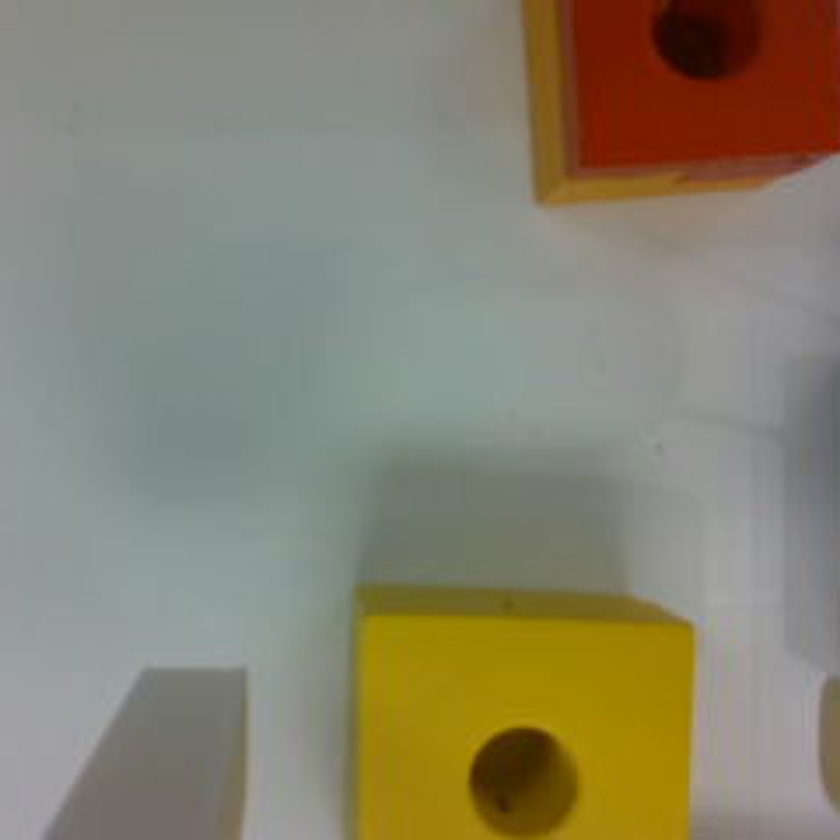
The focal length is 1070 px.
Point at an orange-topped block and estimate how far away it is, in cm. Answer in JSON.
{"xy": [659, 96], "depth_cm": 16.0}
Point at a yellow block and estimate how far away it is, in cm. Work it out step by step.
Pixel: (516, 712)
Edges: (355, 714), (687, 714)
Size in the image = 687 - 355 = 332 px
True size ≈ 5.0 cm
Distance from the camera = focal length * true size / size in the image = 1070 * 5.0 / 332 = 16.1 cm
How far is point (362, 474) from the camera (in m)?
0.190
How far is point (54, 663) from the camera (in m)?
0.190
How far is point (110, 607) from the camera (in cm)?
19.0
